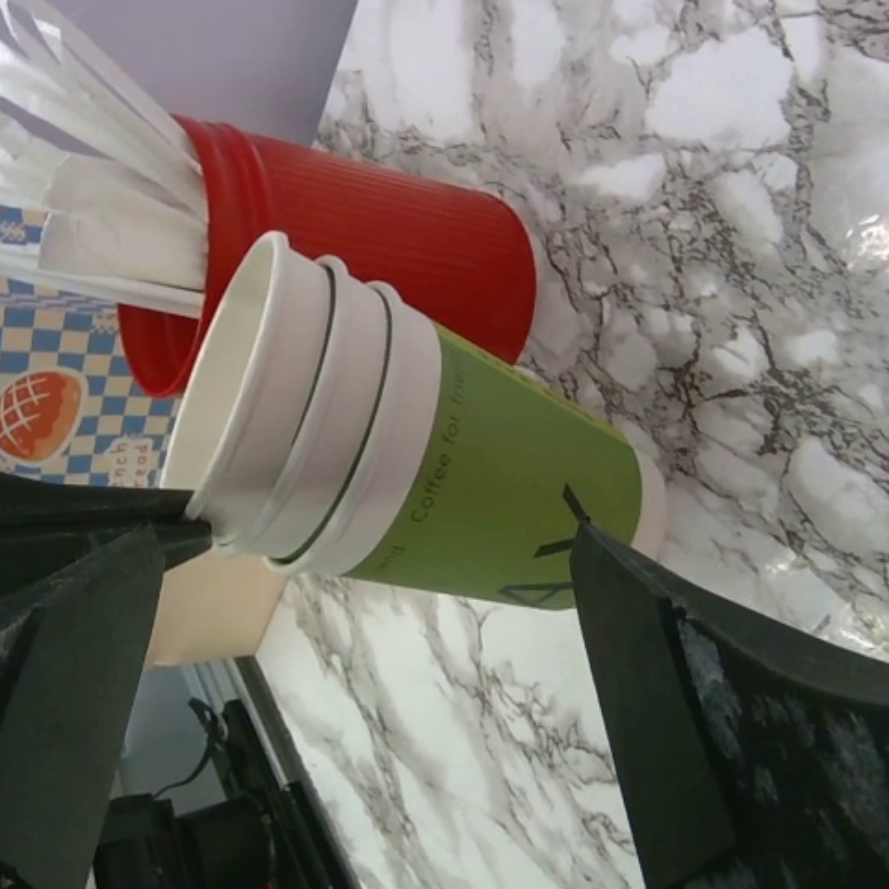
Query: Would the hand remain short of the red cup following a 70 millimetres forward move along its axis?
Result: yes
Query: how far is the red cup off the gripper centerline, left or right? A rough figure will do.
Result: right by 30 millimetres
